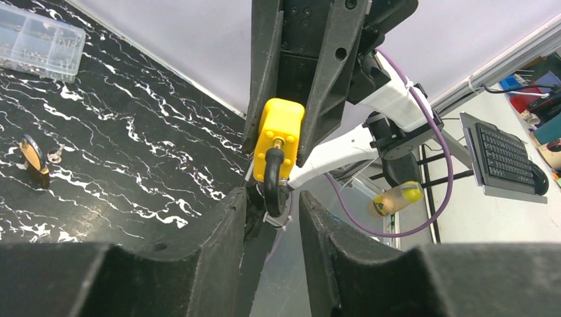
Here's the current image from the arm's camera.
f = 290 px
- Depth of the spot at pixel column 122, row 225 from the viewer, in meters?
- 0.527 m
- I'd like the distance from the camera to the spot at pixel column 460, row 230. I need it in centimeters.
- 239.6 cm
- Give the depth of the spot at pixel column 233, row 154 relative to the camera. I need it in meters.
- 0.762 m
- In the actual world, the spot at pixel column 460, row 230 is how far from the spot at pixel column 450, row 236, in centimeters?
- 10.1 cm
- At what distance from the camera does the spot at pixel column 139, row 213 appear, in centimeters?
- 55.3 cm
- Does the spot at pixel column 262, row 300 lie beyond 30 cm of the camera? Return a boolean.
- true
